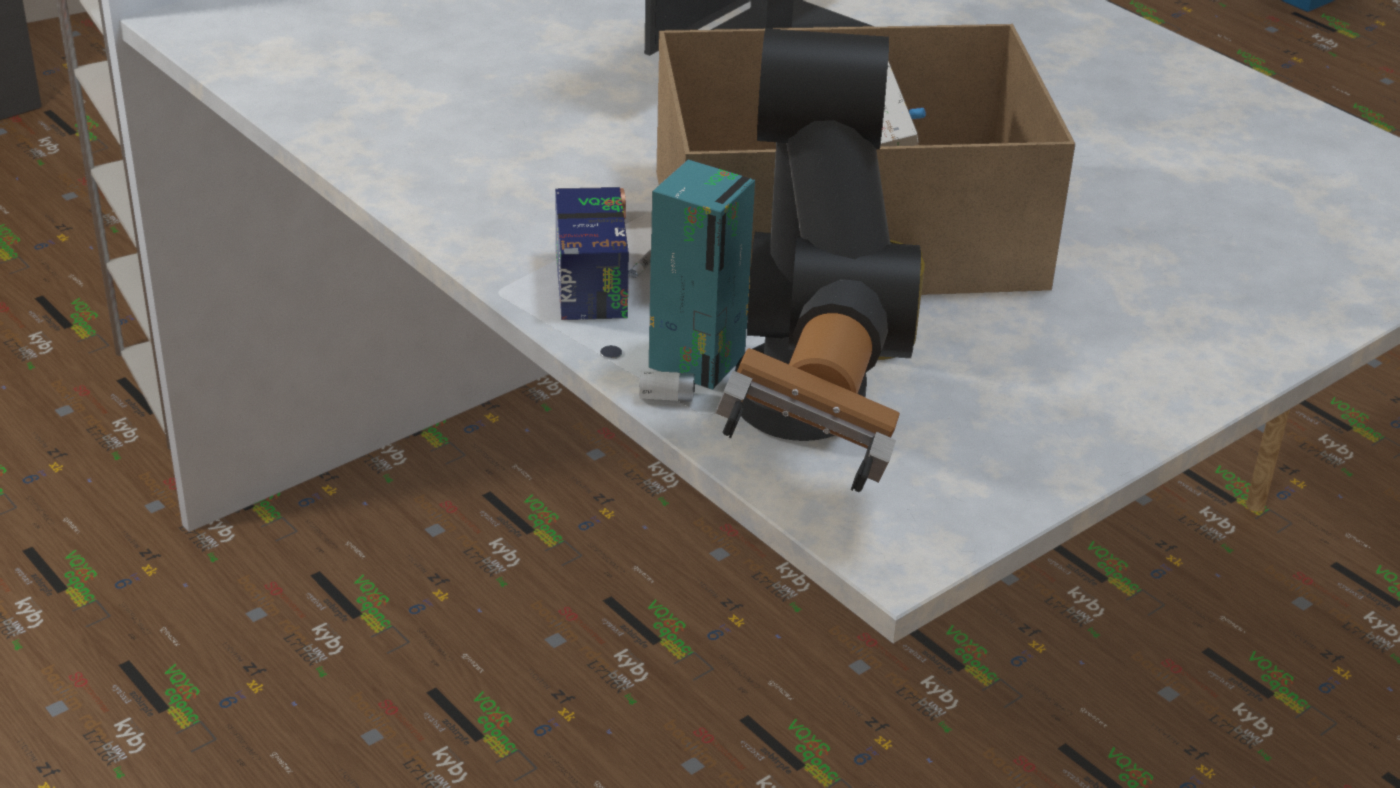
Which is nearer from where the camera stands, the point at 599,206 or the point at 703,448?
the point at 703,448

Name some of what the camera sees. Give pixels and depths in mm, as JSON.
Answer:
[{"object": "coin", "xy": [611, 352], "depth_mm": 1952}]

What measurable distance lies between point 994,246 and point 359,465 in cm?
137.7

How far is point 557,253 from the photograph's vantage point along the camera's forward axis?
2039mm

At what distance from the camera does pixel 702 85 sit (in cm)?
217.4

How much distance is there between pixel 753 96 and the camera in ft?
7.18

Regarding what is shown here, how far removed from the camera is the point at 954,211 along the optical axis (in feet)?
6.56

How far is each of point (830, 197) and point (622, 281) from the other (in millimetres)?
382

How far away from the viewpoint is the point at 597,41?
2485 mm

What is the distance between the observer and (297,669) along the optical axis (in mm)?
2750

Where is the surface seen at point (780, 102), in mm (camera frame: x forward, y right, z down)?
(1636, 65, -235)

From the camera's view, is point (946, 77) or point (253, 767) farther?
point (253, 767)

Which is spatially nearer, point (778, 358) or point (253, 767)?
point (778, 358)

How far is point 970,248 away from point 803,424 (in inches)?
12.26

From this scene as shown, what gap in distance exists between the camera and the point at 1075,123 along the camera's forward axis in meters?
2.36

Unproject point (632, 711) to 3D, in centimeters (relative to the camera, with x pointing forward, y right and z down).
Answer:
(270.7, -9.0, 42.3)

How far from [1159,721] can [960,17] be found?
3.184 ft

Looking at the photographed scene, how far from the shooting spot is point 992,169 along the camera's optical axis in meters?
1.98
